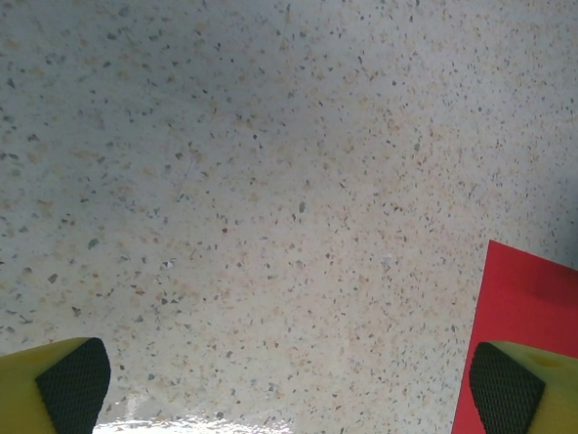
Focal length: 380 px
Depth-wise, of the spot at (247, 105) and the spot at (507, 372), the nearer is the spot at (507, 372).
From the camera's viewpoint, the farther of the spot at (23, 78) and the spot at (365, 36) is the spot at (365, 36).
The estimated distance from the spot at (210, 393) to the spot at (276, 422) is 4.0 cm.
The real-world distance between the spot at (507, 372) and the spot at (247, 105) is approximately 14.4 cm.
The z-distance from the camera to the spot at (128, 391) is 15.5 cm.
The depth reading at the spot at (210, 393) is 17.2 cm.
